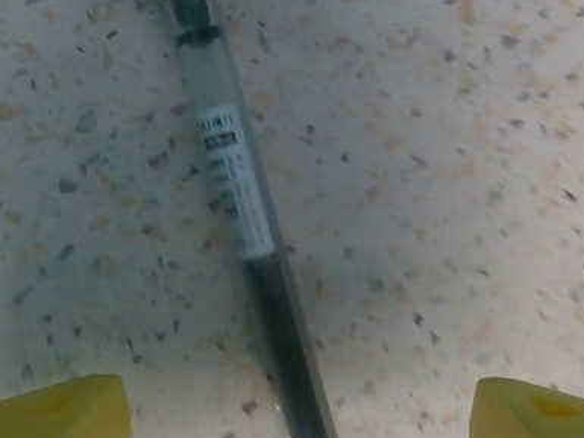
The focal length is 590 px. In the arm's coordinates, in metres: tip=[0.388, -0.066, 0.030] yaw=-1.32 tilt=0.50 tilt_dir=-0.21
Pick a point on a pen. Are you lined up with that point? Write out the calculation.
Pen: at (205, 58)
Going straight down, the gripper lands at: (281, 377)
Gap right in the image ≈ -0.013 m
Gap up in the image ≈ 0.056 m
Image right, in the arm's axes = (cos(yaw), sin(yaw)) = (cos(-1.32), sin(-1.32)) = (0.248, -0.969)
Image up, in the arm's axes = (-sin(yaw), cos(yaw)) = (0.969, 0.248)
Move = gap right × image right + gap up × image up = -0.013 × (0.248, -0.969) + 0.056 × (0.969, 0.248) = (0.051, 0.026) m
New position = tip + move = (0.388, -0.066) + (0.051, 0.026) = (0.439, -0.040) m
Distance to move = √(0.051² + 0.026²) = 0.057 m
Lined up (within 0.02 m)? 0.057 ≥ 0.02, so no
